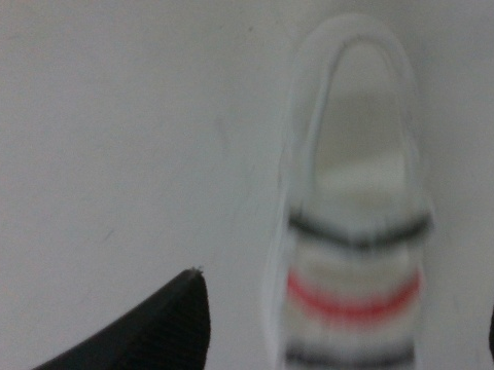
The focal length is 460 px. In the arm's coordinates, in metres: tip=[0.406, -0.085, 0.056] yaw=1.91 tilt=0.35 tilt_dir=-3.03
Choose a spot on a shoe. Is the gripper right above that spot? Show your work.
Shoe: pixel (353, 236)
Going straight down, the gripper lands at: (332, 282)
Offset right in the image ≈ 0.007 m
Offset up in the image ≈ 0.014 m
Image right, in the arm's axes = (cos(yaw), sin(yaw)) = (cos(1.91), sin(1.91)) = (-0.333, 0.943)
Image up, in the arm's axes = (-sin(yaw), cos(yaw)) = (-0.943, -0.333)
Move = offset right * image right + offset up * image up = 0.007 * (-0.333, 0.943) + 0.014 * (-0.943, -0.333) = (-0.016, 0.002) m
Goal = tip + move = (0.406, -0.085) + (-0.016, 0.002) = (0.390, -0.083) m
Distance to move = sqrt((-0.016)^2 + 0.002^2) = 0.016 m
Lined up (within 0.02 m)? 0.016 < 0.02, so yes
